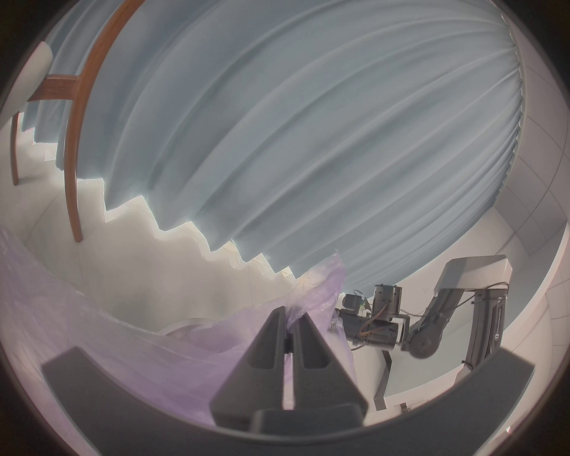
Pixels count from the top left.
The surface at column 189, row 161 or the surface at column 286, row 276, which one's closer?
surface at column 189, row 161
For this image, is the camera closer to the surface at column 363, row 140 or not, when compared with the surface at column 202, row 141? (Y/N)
N.
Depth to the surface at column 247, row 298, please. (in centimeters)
59.8
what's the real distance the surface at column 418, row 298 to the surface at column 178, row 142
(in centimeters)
276.5
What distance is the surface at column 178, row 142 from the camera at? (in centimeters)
32.7
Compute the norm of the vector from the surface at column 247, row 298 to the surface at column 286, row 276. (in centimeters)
35.9
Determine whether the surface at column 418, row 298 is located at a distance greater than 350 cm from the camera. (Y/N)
N.
